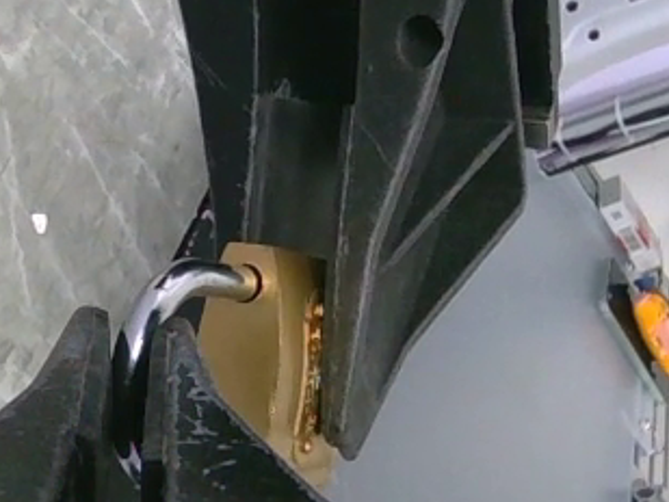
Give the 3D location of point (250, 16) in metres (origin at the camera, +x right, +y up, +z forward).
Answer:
(-0.017, 0.046, 0.183)

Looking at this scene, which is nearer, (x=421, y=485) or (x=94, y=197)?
(x=94, y=197)

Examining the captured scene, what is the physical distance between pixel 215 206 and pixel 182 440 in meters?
0.10

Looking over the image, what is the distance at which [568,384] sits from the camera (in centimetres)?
81.8

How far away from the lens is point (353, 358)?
182 mm

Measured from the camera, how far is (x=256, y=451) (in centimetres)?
9.2

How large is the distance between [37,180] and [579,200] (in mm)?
641

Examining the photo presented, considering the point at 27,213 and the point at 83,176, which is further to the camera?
the point at 83,176

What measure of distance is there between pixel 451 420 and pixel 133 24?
34.2 cm

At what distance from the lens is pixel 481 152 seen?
0.20m

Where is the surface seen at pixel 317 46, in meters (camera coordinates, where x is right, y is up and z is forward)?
(-0.004, 0.043, 0.196)

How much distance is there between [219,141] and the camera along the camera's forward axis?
19.0cm

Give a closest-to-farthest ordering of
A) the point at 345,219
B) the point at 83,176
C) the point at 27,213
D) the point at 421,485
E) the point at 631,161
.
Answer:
the point at 345,219, the point at 27,213, the point at 83,176, the point at 421,485, the point at 631,161

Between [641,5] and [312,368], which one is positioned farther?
[641,5]

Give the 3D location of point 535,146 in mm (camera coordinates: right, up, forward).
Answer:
(45, 25, 226)

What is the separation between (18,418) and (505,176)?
145mm

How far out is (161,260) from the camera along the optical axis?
0.48 metres

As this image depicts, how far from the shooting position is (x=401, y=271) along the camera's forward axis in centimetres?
19.6

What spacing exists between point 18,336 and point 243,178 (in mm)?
247

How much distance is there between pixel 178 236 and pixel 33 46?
125mm

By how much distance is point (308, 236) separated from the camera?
191mm

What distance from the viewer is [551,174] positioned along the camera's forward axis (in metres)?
0.91

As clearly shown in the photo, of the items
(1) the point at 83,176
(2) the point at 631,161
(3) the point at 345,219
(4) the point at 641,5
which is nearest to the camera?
(3) the point at 345,219
